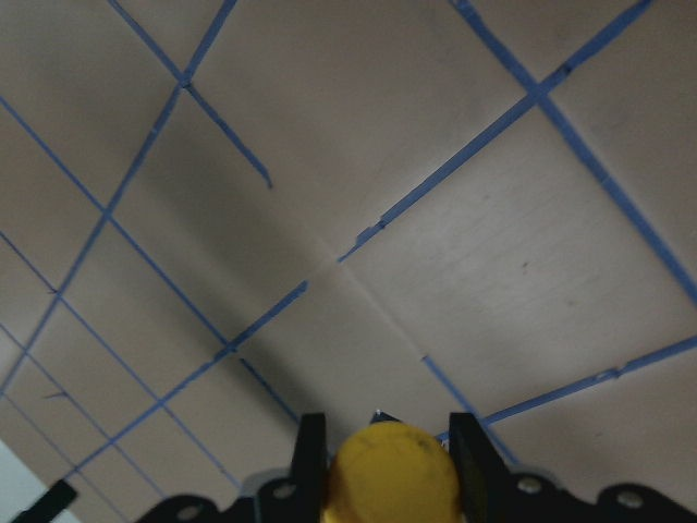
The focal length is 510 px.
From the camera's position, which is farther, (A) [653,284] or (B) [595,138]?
(A) [653,284]

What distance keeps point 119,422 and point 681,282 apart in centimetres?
90.7

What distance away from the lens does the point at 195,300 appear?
0.67 metres

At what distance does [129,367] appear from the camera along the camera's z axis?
2.692ft

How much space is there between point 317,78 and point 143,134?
237 mm

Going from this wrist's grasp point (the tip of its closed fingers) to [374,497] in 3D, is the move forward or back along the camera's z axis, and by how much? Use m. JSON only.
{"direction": "back", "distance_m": 0.025}

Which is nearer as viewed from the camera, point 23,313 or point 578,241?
point 578,241

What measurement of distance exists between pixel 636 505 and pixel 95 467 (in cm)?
120.2

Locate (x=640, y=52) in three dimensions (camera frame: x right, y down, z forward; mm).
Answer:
(196, -141, 340)

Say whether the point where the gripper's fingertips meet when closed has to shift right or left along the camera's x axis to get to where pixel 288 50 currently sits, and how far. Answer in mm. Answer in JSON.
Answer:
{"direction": "left", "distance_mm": 67}

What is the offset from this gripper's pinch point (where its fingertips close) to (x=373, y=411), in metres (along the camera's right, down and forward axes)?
(0.015, 0.126, 0.461)

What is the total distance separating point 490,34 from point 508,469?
0.34 m

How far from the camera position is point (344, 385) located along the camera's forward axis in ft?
2.03

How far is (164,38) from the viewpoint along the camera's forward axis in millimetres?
497

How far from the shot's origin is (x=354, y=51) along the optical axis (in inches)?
16.66

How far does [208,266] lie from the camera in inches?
24.60

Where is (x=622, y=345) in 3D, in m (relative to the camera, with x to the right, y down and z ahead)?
(0.238, 0.074, 0.444)

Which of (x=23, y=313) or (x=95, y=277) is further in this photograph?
(x=23, y=313)

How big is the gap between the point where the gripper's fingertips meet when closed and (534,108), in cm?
31.2

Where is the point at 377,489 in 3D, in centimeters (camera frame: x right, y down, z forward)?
(0.7, 6.1, 13.6)

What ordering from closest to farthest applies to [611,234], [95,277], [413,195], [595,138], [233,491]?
[595,138]
[611,234]
[413,195]
[95,277]
[233,491]

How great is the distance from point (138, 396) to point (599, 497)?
86.5 cm

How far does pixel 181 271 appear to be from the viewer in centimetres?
65.2

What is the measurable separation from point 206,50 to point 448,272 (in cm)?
31.3

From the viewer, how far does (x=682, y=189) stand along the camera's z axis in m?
0.37

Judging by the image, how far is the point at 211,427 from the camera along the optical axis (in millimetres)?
797

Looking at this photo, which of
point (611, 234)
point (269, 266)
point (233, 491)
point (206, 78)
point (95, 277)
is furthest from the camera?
point (233, 491)
